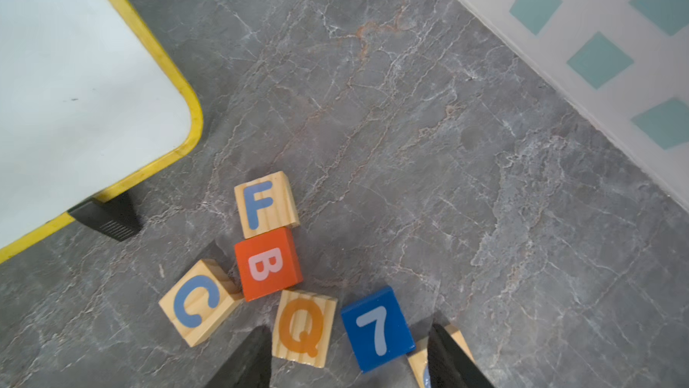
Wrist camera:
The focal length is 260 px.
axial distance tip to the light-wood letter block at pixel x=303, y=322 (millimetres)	28
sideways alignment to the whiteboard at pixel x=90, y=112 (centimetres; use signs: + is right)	-13
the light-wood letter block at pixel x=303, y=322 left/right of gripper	left
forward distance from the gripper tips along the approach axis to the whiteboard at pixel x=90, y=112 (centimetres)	6
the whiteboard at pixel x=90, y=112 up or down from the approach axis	up
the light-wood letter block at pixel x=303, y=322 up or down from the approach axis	down
